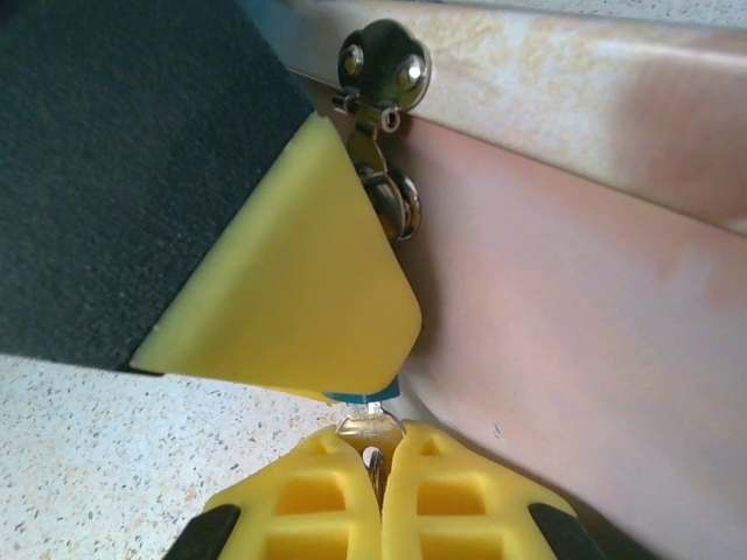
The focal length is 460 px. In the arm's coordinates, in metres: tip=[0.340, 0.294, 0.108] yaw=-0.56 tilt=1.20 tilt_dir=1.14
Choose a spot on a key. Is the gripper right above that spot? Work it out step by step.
Key: pixel (371, 425)
Spot straight below the gripper: (382, 454)
Gap right in the picture ≈ 0.001 m
Gap up in the picture ≈ 0.003 m
Picture right, in the arm's axes = (cos(yaw), sin(yaw)) = (cos(-0.56), sin(-0.56)) = (0.847, -0.531)
Picture up, in the arm's axes = (-sin(yaw), cos(yaw)) = (0.531, 0.847)
Move = gap right × picture right + gap up × picture up = 0.001 × (0.847, -0.531) + 0.003 × (0.531, 0.847) = (0.002, 0.002) m
New position = tip + move = (0.340, 0.294) + (0.002, 0.002) = (0.342, 0.296) m
Distance to move = √(0.002² + 0.002²) = 0.003 m
Lined up (within 0.02 m)? 0.003 < 0.02, so yes
